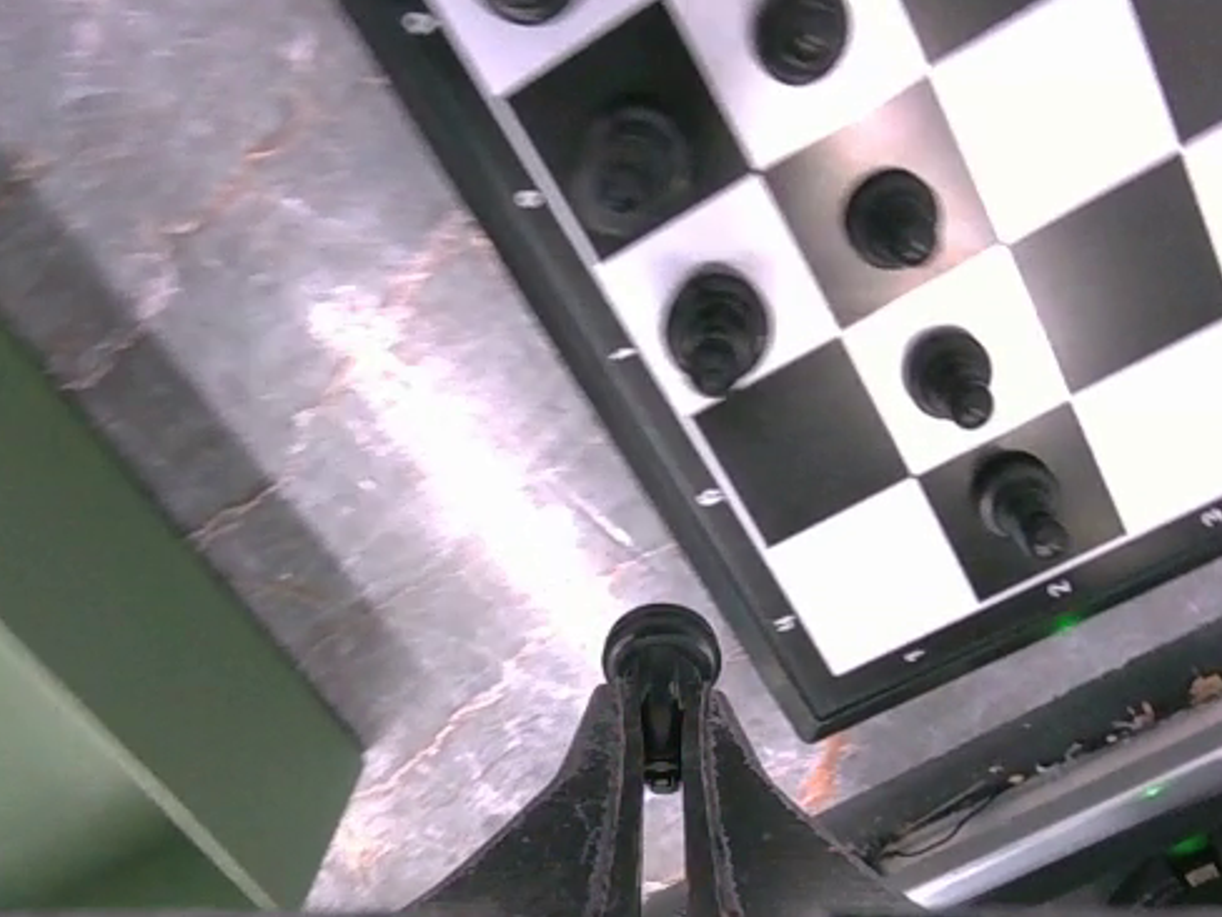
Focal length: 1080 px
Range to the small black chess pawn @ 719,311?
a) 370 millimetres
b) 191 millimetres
b) 191 millimetres
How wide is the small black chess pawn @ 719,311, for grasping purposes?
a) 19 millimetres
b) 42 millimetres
a) 19 millimetres
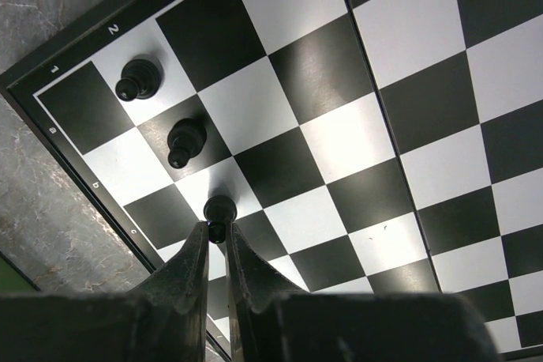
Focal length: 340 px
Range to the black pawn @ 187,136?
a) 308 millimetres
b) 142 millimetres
b) 142 millimetres
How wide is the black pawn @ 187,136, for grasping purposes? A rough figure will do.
15 millimetres
